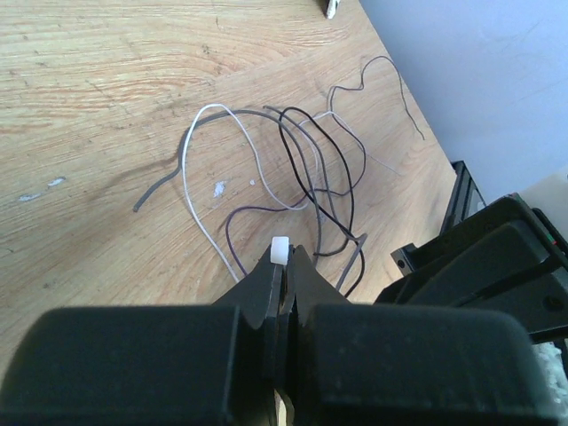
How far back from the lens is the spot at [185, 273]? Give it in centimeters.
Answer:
Approximately 21.9 centimeters.
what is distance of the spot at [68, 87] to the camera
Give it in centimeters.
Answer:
Approximately 20.5 centimeters.
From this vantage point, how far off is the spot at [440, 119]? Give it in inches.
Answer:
I'd say 28.2 inches.
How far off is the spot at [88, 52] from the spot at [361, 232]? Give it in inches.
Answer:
roughly 11.4 inches
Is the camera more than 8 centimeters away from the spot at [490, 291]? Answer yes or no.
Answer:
Yes.
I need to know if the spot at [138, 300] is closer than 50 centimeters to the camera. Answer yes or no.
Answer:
Yes.
